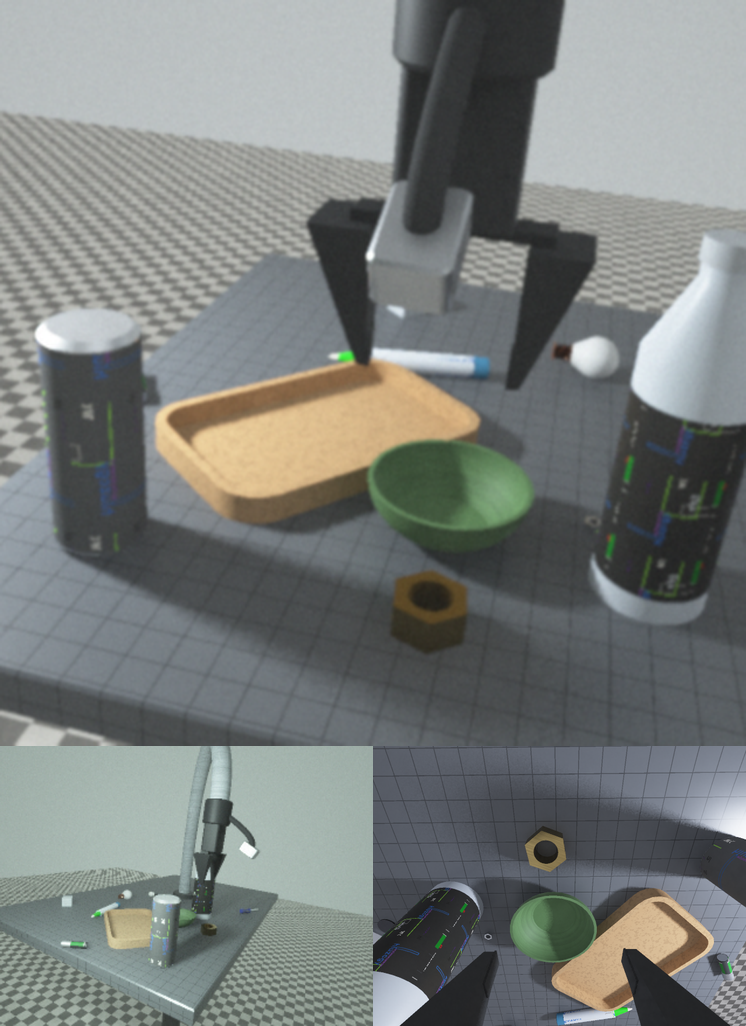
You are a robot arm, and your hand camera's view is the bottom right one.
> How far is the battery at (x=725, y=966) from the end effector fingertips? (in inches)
About 12.6 inches straight-line.
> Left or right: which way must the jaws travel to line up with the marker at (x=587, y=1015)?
From what I can see, right.
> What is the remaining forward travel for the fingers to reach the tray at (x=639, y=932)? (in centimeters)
It's 14.1 centimeters.
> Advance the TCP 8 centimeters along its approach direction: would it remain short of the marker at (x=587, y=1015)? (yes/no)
Yes.
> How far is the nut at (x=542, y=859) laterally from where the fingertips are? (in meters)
About 0.017 meters left.
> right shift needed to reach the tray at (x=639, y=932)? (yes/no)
Yes.
